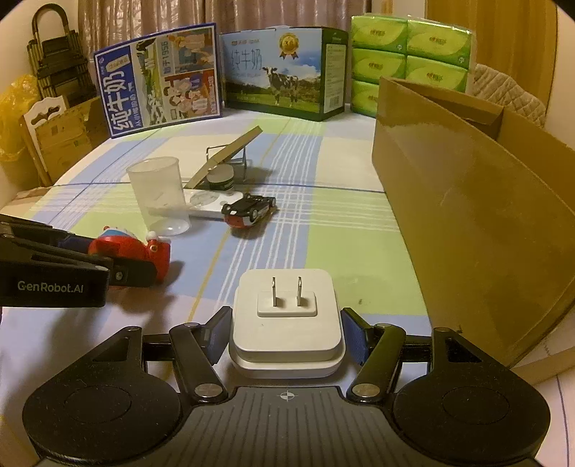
Prompt: Which object, the small dark jar near [220, 178] or the open cardboard box near [485, 215], has more distance to the camera?
Response: small dark jar

Prompt: In this image, is the white plug adapter near [286, 323] narrower than 10 cm? (yes/no)
Response: Yes

